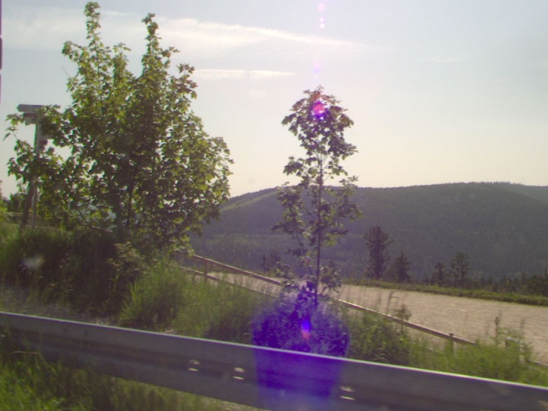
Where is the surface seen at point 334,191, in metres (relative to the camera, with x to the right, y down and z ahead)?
(0.98, -0.21, 8.63)

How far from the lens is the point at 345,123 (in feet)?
28.8

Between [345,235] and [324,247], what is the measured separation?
362 millimetres

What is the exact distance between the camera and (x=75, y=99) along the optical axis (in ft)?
33.2

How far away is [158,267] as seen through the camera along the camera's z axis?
7368mm

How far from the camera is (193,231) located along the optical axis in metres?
10.3

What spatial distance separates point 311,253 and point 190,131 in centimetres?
346

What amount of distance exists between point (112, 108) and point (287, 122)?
8.74 ft

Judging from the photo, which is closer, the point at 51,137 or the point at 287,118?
the point at 287,118

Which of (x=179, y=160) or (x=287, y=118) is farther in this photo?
(x=179, y=160)

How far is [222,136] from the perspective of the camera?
11.3 metres

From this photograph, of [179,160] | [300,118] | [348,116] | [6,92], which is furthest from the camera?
[179,160]

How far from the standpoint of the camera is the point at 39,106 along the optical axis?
1025cm

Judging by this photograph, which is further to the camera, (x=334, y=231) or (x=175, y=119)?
(x=175, y=119)

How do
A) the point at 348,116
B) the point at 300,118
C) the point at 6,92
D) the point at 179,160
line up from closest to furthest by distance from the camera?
1. the point at 6,92
2. the point at 300,118
3. the point at 348,116
4. the point at 179,160

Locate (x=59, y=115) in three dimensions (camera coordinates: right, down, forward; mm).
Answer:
(-3784, -1549, 9830)

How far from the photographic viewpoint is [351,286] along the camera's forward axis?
5772 centimetres

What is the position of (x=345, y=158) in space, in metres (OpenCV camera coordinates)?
(1.17, -0.74, 8.84)

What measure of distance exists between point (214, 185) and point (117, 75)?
8.86 feet

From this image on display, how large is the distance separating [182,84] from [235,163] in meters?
1.86

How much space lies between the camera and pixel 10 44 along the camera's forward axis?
5408 millimetres

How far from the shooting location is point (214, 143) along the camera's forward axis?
11034 mm

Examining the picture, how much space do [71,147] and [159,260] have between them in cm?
336
